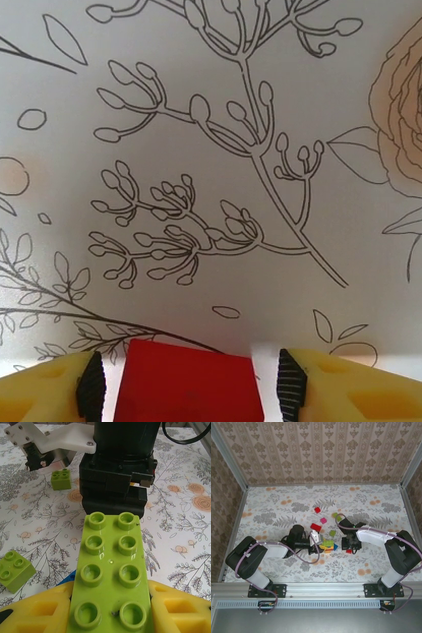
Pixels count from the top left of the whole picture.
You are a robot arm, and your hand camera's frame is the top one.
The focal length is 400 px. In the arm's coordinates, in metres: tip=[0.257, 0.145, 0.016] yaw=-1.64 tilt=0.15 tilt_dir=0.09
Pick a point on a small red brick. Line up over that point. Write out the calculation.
Small red brick: pixel (186, 407)
Where the gripper would land: (192, 369)
Gap right in the image ≈ -0.001 m
Gap up in the image ≈ -0.002 m
Image right, in the arm's axes = (cos(yaw), sin(yaw)) = (cos(-1.64), sin(-1.64)) = (-0.069, -0.998)
Image up, in the arm's axes = (-sin(yaw), cos(yaw)) = (0.998, -0.069)
Move = gap right · image right + gap up · image up = -0.001 · (-0.069, -0.998) + (-0.002) · (0.998, -0.069) = (-0.002, 0.001) m
New position = tip + move = (0.257, 0.145) + (-0.002, 0.001) = (0.255, 0.146) m
Length of the move = √((-0.002)² + 0.001²) = 0.002 m
Lined up to begin with (within 0.02 m)? 0.002 < 0.02, so yes
